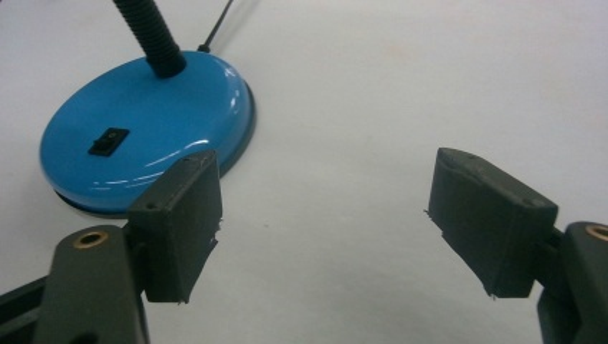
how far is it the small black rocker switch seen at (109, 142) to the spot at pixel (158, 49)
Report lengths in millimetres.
About 71 mm.

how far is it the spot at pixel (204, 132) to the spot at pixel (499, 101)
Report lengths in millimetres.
About 189 mm.

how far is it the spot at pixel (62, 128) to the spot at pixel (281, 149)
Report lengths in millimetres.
About 143 mm.

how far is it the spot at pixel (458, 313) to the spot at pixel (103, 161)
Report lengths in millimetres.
About 196 mm.

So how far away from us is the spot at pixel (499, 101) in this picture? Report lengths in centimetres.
About 20.2 cm.

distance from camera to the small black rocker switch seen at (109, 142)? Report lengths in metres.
About 0.182 m.

